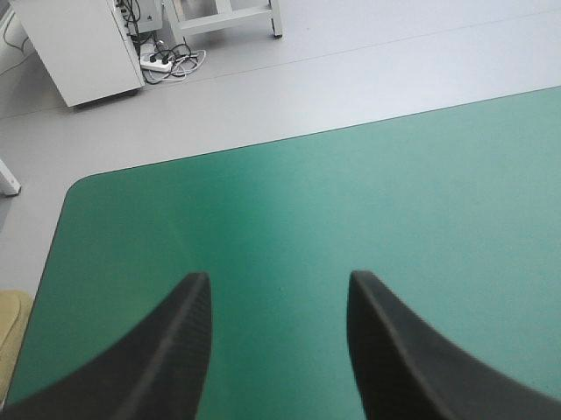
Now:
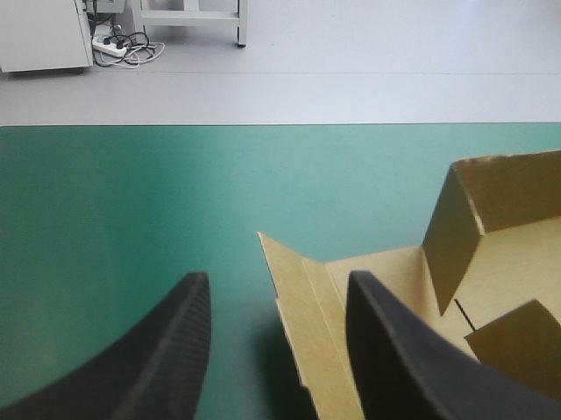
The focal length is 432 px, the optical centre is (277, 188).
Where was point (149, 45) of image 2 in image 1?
[191, 54]
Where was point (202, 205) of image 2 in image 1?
[268, 224]
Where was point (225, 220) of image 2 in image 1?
[291, 236]
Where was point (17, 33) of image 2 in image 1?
[73, 69]
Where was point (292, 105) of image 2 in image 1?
[338, 87]
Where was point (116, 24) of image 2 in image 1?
[158, 41]
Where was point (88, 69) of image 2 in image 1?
[142, 89]
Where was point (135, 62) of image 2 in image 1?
[182, 74]
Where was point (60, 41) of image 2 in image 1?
[112, 68]
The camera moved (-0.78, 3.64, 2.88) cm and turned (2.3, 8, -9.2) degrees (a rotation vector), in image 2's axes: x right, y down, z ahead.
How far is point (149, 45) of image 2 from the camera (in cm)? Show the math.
In image 1: (191, 54)
Lens distortion: small
Corrected for the turn = (191, 54) rotated by (-2.3, -8, 9.2) degrees = (150, 51)
Parallax in y = 51 - 45 = 6 px, too small to triangulate
Depth: about 284.1 cm
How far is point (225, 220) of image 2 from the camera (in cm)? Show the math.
In image 1: (291, 236)
Lens distortion: small
Corrected for the turn = (291, 236) rotated by (-2.3, -8, 9.2) degrees = (221, 251)
Parallax in y = 251 - 220 = 31 px
Pixels from centre = 251 - 188 = 63 px
Depth = (focal length * move down - pixels from centre * move ahead) / parallax = (432 * 3.64 - 63 * 2.88) / 31 = (1572.48 - 181.44) / 31 = 1391.04 / 31 = 44.9 cm
